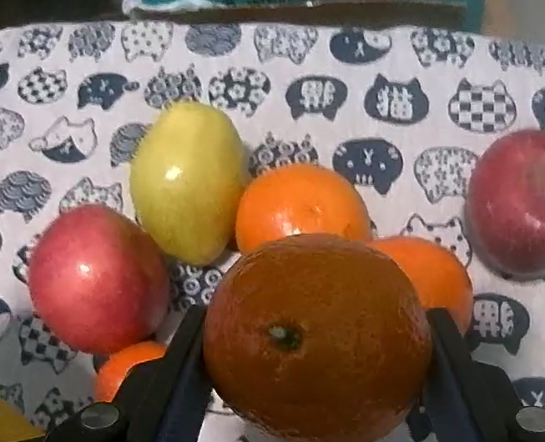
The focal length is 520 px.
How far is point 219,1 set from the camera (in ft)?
1.532

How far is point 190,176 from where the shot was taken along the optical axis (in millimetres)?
247

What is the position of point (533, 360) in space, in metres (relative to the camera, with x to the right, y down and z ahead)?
(0.128, 0.072, 0.227)

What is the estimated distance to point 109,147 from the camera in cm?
32.8

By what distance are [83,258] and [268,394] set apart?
15.0 centimetres

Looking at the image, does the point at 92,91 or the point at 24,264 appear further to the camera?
the point at 92,91

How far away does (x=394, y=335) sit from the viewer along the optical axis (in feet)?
0.293

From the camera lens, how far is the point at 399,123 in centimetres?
29.8

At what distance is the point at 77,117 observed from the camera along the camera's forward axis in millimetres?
340

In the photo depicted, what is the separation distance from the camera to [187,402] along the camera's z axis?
3.63 inches

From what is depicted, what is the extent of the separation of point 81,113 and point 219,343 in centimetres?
29.3

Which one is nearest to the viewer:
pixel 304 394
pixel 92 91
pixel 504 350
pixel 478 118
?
pixel 304 394

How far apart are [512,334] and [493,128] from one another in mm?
123

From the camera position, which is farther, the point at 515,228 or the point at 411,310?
the point at 515,228

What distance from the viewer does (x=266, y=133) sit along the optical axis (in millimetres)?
316

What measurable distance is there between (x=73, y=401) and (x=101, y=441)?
0.669 ft

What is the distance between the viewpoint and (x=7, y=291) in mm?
282

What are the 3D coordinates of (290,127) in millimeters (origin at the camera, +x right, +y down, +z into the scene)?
(10, -58, 315)

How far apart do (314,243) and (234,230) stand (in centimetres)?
16.8

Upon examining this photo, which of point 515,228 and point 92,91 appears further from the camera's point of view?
point 92,91

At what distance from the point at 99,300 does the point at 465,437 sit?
174 mm

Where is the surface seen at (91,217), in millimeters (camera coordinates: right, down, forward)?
(-82, -1, 223)

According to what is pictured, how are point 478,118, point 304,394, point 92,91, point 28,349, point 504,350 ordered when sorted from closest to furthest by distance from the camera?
1. point 304,394
2. point 504,350
3. point 28,349
4. point 478,118
5. point 92,91
